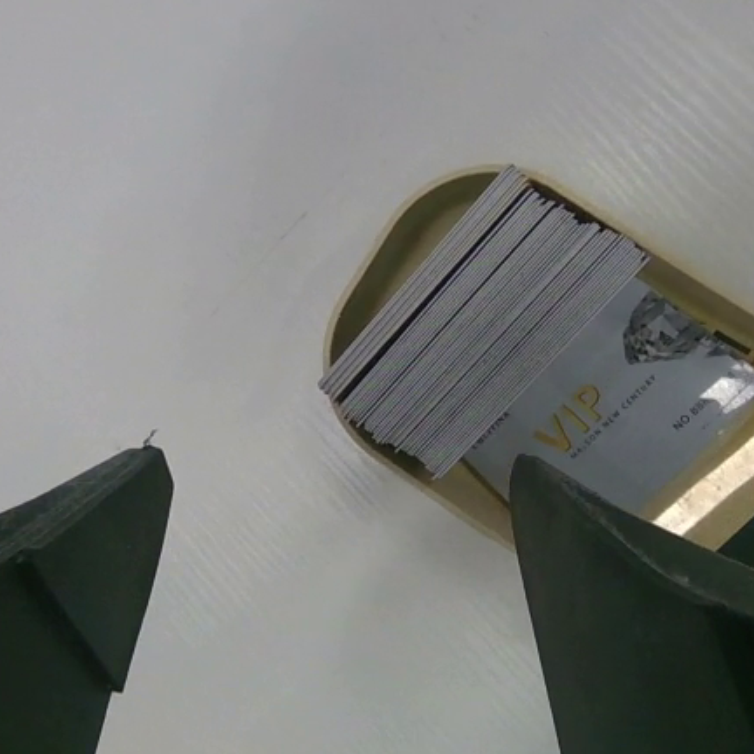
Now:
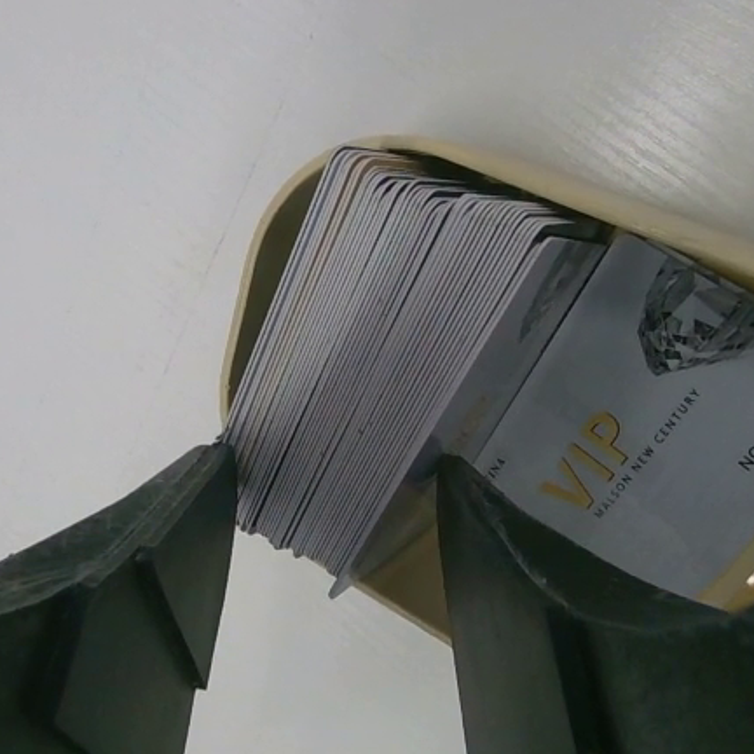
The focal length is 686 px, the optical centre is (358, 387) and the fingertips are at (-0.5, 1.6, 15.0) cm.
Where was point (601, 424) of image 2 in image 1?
[586, 393]
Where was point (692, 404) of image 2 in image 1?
[649, 385]
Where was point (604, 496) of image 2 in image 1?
[579, 443]
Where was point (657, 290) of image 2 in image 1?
[639, 310]
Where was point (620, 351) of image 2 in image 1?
[609, 346]
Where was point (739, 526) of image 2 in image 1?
[666, 468]
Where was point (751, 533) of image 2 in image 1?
[673, 472]
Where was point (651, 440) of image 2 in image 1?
[619, 406]
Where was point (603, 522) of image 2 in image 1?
[575, 461]
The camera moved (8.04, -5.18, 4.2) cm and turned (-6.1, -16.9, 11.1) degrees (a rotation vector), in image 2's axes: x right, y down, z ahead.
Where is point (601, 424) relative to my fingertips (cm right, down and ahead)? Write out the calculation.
In image 1: (586, 393)
Lens distortion: small
Without the rotation = (586, 393) rotated by (6.1, 16.9, -11.1) degrees = (834, 241)
Parallax in x = 834 − 601 = 233 px
Pixels from centre = 834 − 358 = 476 px
Depth = (focal length × move right − pixels from centre × move ahead) / parallax = (686 × 8.04 − 476 × 4.2) / 233 = (5515.44 − 1999.2) / 233 = 3516.24 / 233 = 15.1 cm
Right of the camera = (x − centre x) × depth / focal length = (601 − 358) × 15.1 / 686 = 5.3 cm
Down from the camera = (y − centre y) × depth / focal length = (424 − 387) × 15.1 / 686 = 0.8 cm
Offset = (right, down, depth) − fingertips = (5.3, 0.8, 15.1) − (-0.5, 1.6, 15.0) = (5.8, -0.8, 0.1) cm
Is that point where the fingertips would close? no
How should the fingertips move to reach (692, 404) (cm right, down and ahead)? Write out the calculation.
In image 1: (649, 385)
Lens distortion: small
Without the rotation = (649, 385) rotated by (6.1, 16.9, -11.1) degrees = (920, 213)
Parallax in x = 920 − 692 = 228 px
Pixels from centre = 920 − 358 = 562 px
Depth = (focal length × move right − pixels from centre × move ahead) / parallax = (686 × 8.04 − 562 × 4.2) / 228 = (5515.44 − 2360.4) / 228 = 3155.04 / 228 = 13.8 cm
Right of the camera = (x − centre x) × depth / focal length = (692 − 358) × 13.8 / 686 = 6.7 cm
Down from the camera = (y − centre y) × depth / focal length = (404 − 387) × 13.8 / 686 = 0.3 cm
Offset = (right, down, depth) − fingertips = (6.7, 0.3, 13.8) − (-0.5, 1.6, 15.0) = (7.2, -1.3, -1.2) cm
Is that point where the fingertips would close? no
